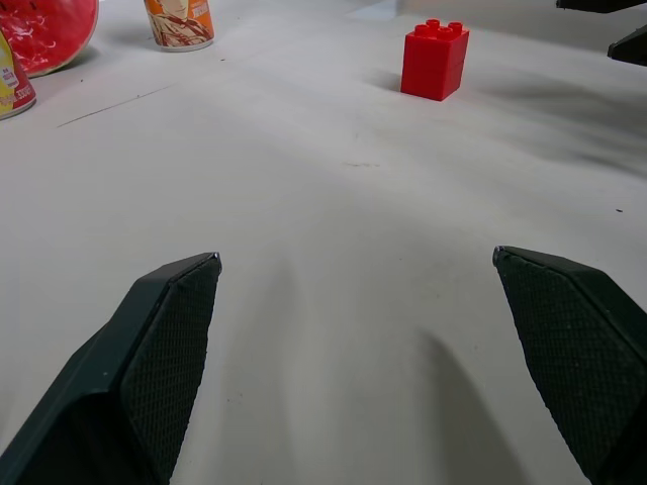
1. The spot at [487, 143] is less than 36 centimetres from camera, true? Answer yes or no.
Yes
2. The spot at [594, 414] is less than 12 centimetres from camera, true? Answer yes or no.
Yes
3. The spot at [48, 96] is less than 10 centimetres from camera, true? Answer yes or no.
No
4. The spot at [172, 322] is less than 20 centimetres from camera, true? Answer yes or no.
Yes
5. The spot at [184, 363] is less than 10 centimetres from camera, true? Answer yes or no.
Yes
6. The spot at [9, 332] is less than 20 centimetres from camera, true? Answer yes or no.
Yes
